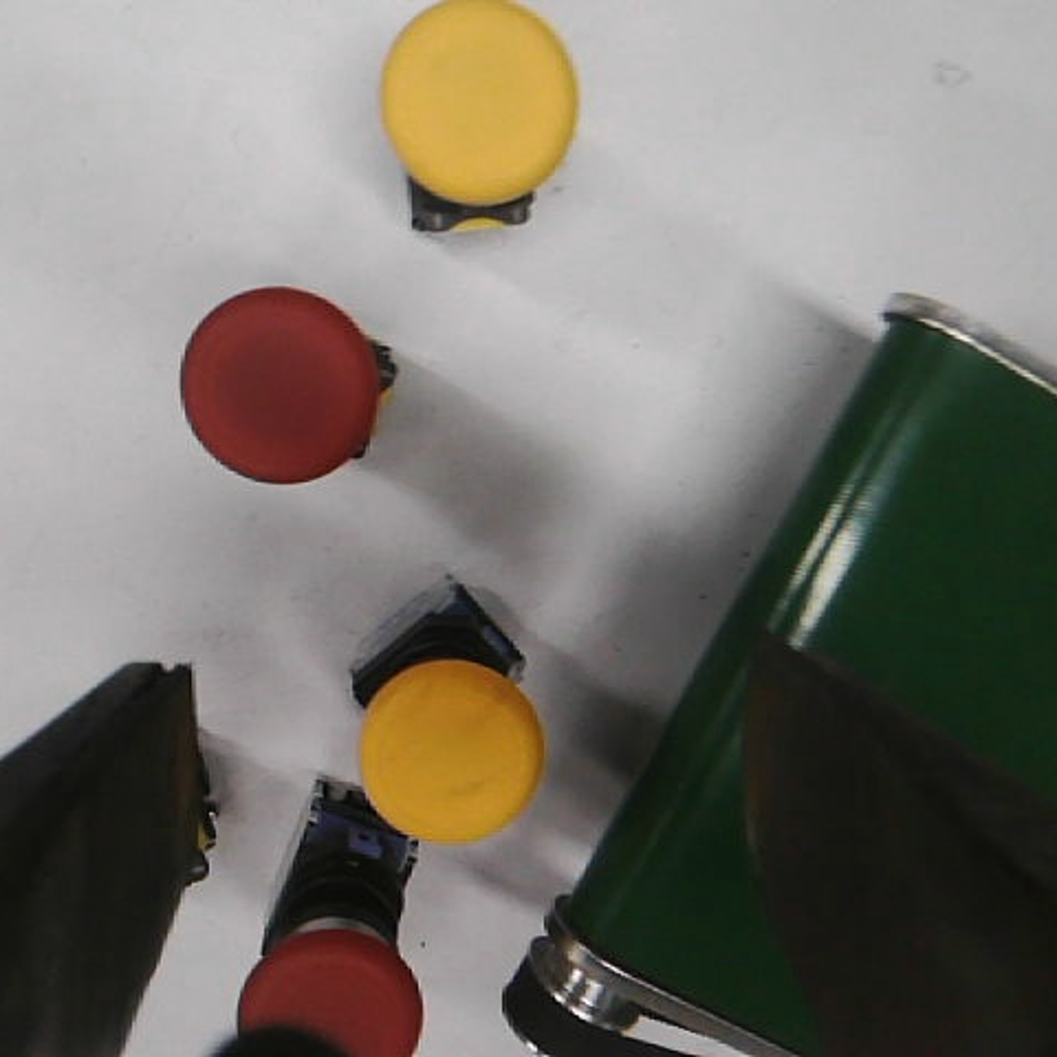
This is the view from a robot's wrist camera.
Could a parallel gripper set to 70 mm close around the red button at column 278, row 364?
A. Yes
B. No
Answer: A
